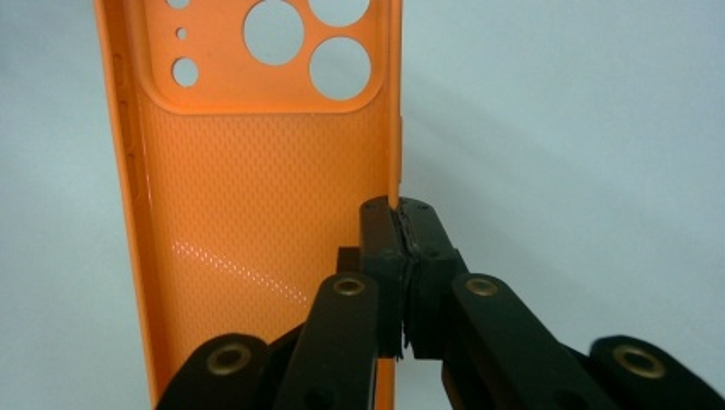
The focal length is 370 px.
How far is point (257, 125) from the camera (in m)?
0.09
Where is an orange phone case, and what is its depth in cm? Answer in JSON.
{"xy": [255, 158], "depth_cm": 9.2}
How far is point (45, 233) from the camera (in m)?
0.20
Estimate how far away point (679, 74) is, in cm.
22.1
